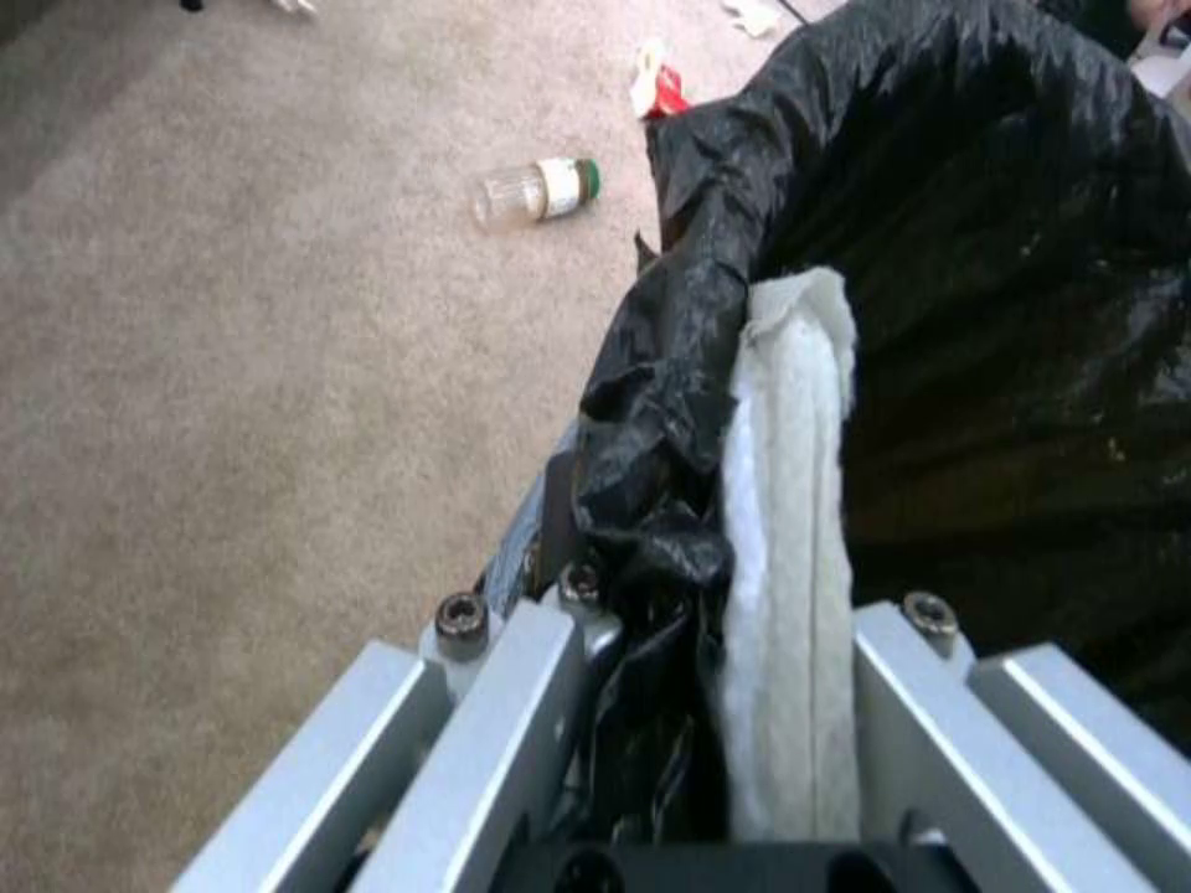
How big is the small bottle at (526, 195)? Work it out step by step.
True size ~ 16.5 cm
Edges: (473, 205), (601, 182)
Size in pixels = sqrt((601 - 473)**2 + (205 - 182)**2) = 130 px
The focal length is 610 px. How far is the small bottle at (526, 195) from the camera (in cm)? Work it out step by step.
Depth = focal length * true size / size in pixels = 610 * 16.5 / 130 = 77.4 cm
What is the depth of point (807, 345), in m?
0.108
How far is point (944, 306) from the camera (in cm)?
17.7
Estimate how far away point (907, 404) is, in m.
0.189
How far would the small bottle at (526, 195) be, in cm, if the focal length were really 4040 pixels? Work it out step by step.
Depth = focal length * true size / size in pixels = 4040 * 16.5 / 130 = 512.8 cm
